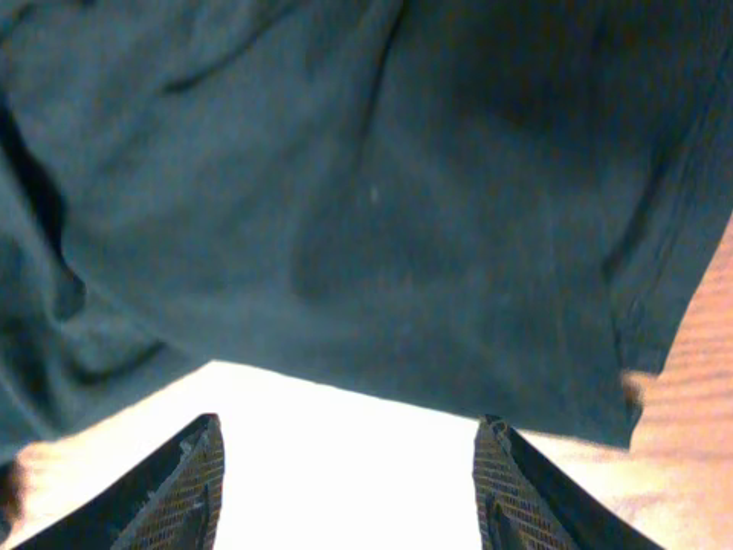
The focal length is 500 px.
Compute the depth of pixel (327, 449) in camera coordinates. ~22.8 centimeters
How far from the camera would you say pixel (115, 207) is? ~22.4 centimeters
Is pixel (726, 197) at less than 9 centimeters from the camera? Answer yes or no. no
